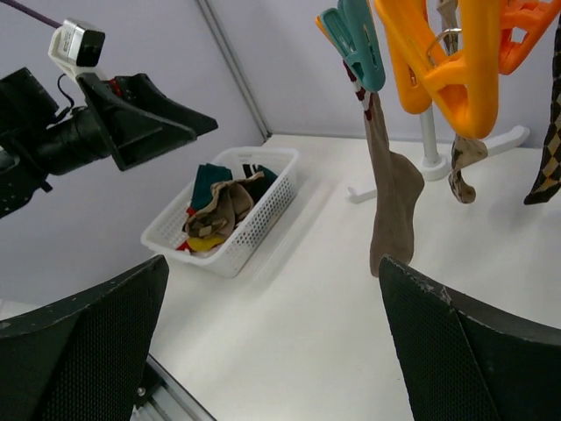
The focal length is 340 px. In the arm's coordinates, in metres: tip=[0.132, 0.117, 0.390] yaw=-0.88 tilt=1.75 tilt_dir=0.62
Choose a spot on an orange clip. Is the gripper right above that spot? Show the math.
Orange clip: at (532, 17)
Where the gripper would land: below the picture
Offset right in the picture ≈ 0.212 m
Offset up in the picture ≈ 0.203 m
Picture right, in the arm's axes = (cos(yaw), sin(yaw)) = (cos(-0.88), sin(-0.88)) = (0.637, -0.771)
Picture up, in the arm's axes = (-sin(yaw), cos(yaw)) = (0.771, 0.637)
Move = offset right × picture right + offset up × picture up = 0.212 × (0.637, -0.771) + 0.203 × (0.771, 0.637) = (0.292, -0.034) m
Target = tip + move = (0.132, 0.117) + (0.292, -0.034) = (0.424, 0.083) m
Length of the move = √(0.292² + (-0.034)²) = 0.294 m
Lined up (within 0.02 m)? 0.294 ≥ 0.02, so no
